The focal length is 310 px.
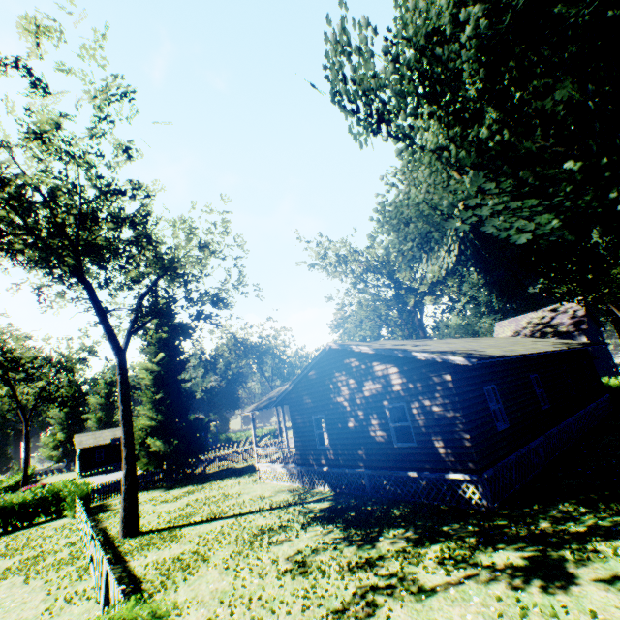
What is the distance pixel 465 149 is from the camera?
39.3 feet

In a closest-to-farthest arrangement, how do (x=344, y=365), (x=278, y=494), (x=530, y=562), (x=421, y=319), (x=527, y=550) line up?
1. (x=530, y=562)
2. (x=527, y=550)
3. (x=344, y=365)
4. (x=278, y=494)
5. (x=421, y=319)

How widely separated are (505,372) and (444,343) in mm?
3527

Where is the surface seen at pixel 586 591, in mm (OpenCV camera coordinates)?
(4998, 5085, 5602)

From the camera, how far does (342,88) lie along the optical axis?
35.9ft

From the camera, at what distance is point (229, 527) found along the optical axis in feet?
41.1

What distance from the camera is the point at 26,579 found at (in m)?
11.1

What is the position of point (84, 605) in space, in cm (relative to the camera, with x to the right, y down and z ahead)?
(-619, 814, 852)

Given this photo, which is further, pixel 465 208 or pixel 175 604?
pixel 465 208

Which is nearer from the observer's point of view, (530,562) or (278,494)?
(530,562)

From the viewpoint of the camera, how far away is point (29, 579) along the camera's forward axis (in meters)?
11.0

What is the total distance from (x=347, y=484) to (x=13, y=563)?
14.8 metres

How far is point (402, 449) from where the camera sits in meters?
12.0

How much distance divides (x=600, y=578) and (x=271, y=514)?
35.6 ft

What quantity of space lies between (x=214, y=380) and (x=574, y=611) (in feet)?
248

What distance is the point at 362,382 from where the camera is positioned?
13.7 m

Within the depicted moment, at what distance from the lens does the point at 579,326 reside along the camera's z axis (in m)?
38.1

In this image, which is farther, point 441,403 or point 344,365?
point 344,365

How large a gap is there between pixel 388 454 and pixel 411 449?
117 cm

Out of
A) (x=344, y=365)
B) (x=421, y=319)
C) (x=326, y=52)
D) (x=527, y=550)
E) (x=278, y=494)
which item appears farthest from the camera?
(x=421, y=319)

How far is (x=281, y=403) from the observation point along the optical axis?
60.9 ft

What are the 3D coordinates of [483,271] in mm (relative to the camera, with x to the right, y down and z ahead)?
(12989, -2858, 23156)

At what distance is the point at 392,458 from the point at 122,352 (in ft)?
46.8
